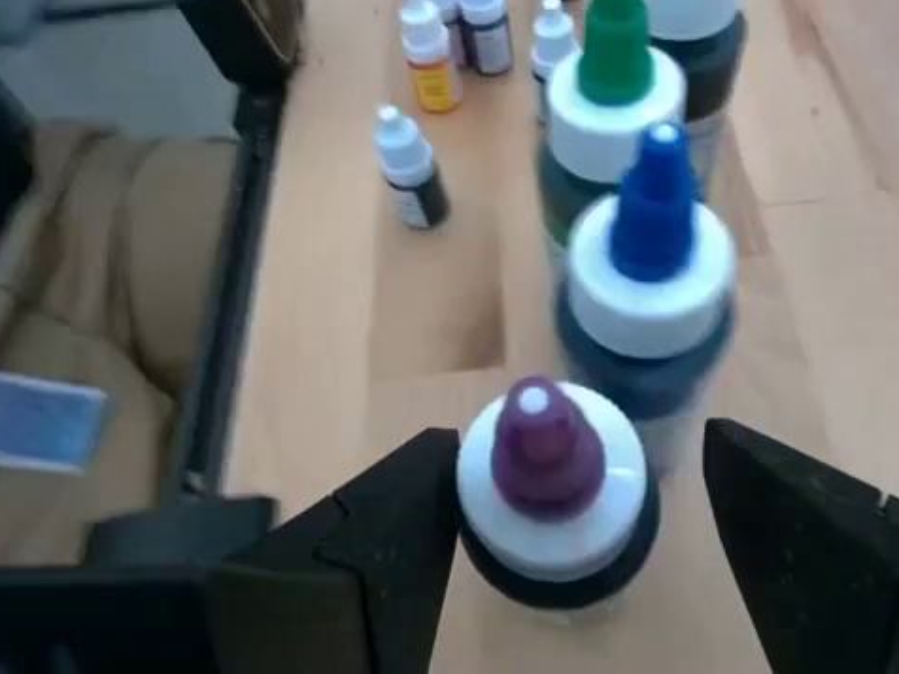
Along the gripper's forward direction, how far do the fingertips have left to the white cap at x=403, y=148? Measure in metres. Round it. 0.11 metres
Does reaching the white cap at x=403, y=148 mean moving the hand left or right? Left
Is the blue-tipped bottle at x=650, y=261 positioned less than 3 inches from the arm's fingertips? Yes
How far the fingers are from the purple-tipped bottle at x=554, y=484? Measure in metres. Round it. 0.03 metres
